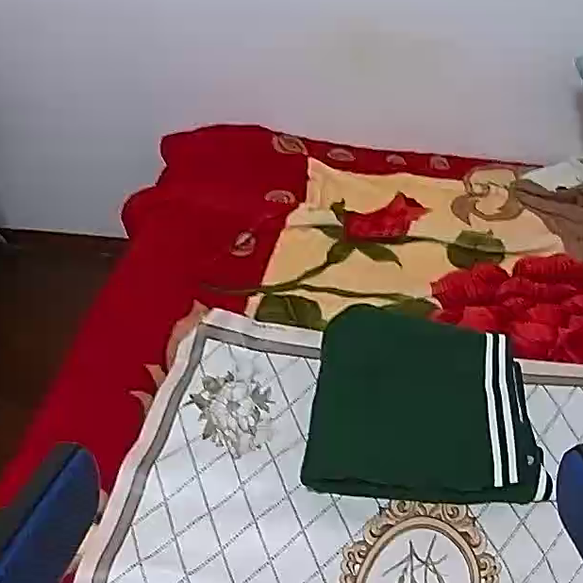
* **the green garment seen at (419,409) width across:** 329 mm
